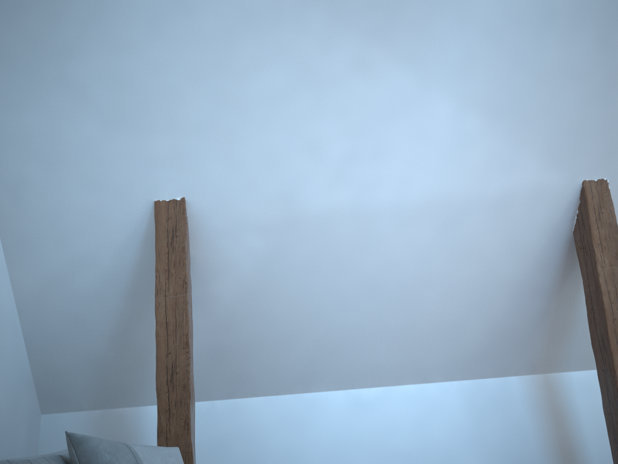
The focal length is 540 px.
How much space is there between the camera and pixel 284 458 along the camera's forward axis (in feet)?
9.80

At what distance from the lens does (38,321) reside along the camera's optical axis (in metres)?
2.78

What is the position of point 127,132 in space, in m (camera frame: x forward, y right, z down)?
(2.50, -0.85, -0.47)

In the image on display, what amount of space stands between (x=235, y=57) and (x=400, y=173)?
38.7 inches

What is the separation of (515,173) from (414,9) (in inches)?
38.6

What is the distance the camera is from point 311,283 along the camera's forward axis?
2876 mm

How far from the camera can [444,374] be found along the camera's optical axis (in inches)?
125

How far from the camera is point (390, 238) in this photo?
9.29 feet

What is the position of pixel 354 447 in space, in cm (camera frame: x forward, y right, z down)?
(303, 26, 122)

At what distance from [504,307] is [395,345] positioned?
664 mm

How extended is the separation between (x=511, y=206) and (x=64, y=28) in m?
2.32

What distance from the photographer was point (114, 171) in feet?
8.39

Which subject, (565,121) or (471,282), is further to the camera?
(471,282)

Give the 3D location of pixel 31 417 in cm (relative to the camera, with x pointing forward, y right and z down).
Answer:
(285, -148, 99)

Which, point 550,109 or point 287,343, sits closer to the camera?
point 550,109

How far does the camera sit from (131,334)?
286 centimetres

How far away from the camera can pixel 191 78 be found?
2447 mm

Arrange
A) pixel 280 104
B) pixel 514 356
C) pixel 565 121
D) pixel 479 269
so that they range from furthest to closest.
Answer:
pixel 514 356 → pixel 479 269 → pixel 565 121 → pixel 280 104

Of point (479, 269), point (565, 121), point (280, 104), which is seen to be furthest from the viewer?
point (479, 269)

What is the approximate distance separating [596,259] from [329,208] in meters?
1.40

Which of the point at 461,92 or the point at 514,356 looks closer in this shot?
the point at 461,92

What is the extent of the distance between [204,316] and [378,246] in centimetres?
100

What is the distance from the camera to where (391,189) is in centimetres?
274
